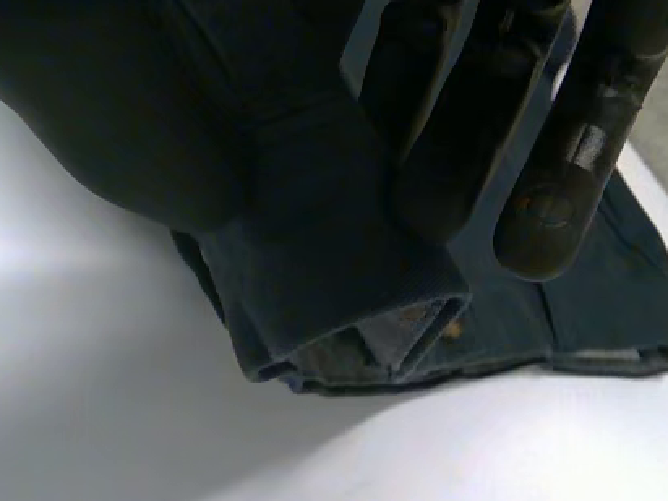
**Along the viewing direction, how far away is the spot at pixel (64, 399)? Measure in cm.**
Close to 17.7 centimeters.

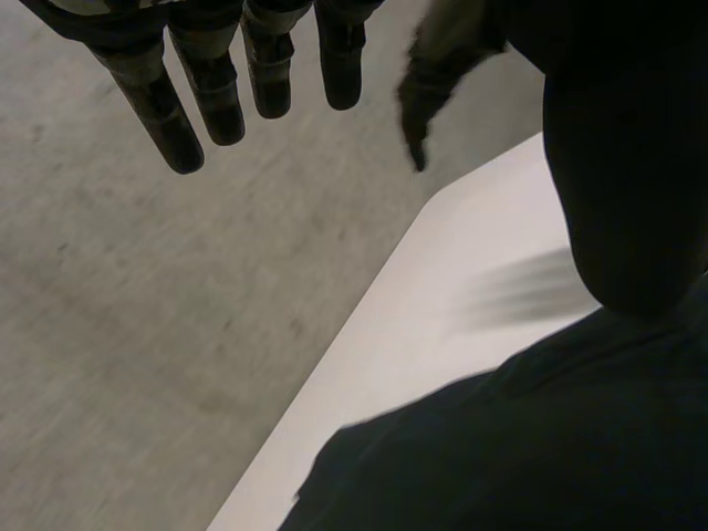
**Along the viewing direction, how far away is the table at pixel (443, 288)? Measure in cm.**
Close to 58.2 centimeters.

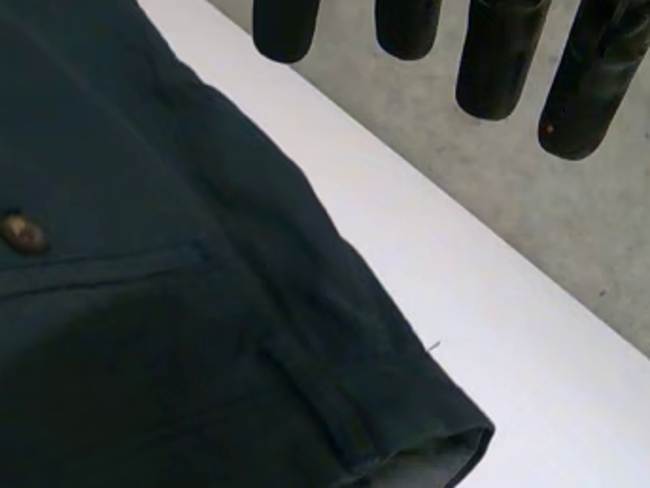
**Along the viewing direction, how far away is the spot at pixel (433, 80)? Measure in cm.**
Close to 67.9 centimeters.

